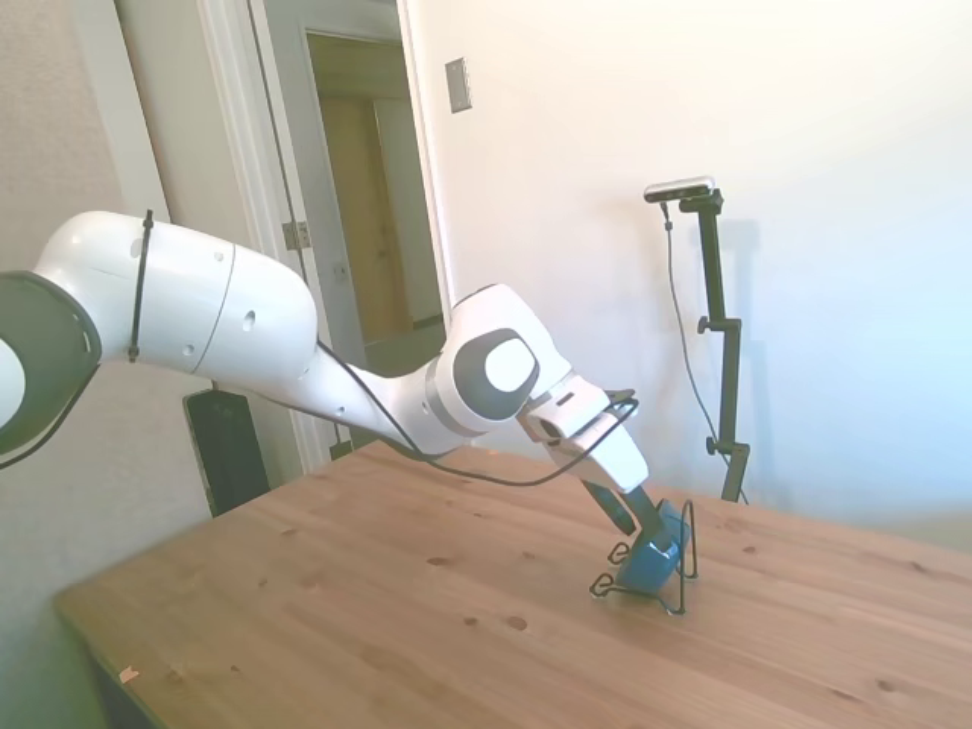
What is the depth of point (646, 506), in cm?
63.9
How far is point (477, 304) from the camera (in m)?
0.632
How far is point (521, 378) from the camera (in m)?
0.588
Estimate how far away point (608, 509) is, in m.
0.731
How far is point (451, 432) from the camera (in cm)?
60.0
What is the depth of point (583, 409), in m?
0.600
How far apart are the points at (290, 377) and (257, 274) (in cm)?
9.0
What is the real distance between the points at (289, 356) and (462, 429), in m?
0.193
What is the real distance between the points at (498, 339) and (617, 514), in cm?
29.5
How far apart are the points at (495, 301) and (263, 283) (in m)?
0.259
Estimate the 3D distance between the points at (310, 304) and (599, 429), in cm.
30.3
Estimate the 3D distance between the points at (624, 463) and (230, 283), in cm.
39.5
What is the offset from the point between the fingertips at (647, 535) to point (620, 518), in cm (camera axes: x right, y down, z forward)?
-2.4, -1.0, 3.7
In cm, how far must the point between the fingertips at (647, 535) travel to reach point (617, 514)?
4.8
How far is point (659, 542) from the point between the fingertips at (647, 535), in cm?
4.9
